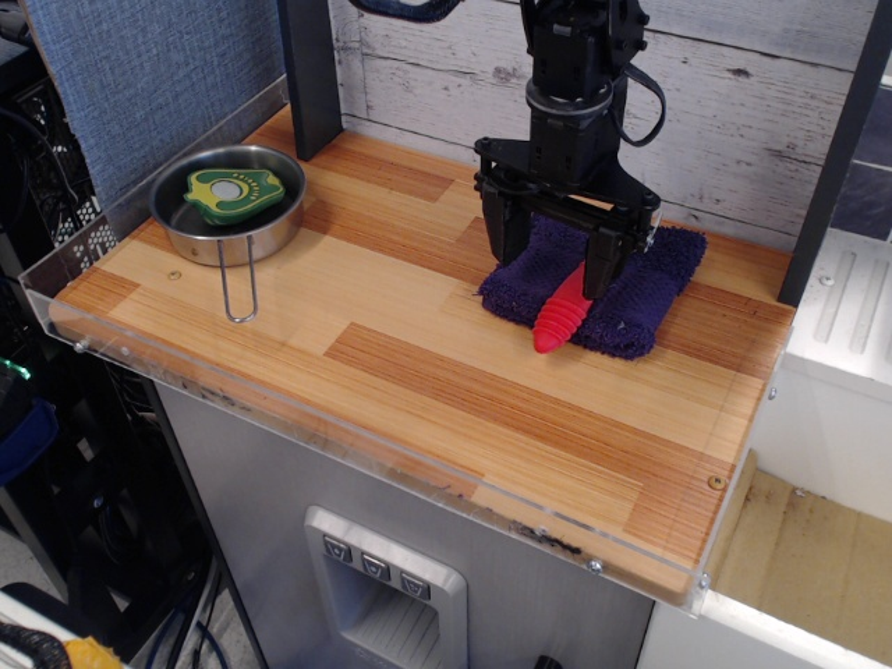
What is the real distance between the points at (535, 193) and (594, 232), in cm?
4.3
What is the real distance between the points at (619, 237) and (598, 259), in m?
0.02
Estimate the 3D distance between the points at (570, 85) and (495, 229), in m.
0.10
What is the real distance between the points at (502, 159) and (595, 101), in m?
0.07
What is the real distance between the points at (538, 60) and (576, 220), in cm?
8.7
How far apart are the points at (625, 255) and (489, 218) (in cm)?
7.4
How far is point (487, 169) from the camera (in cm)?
45.1
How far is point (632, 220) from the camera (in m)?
0.42
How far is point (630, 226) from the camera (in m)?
0.42
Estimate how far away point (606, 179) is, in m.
0.42
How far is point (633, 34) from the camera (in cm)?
37.7
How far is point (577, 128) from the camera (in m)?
0.39
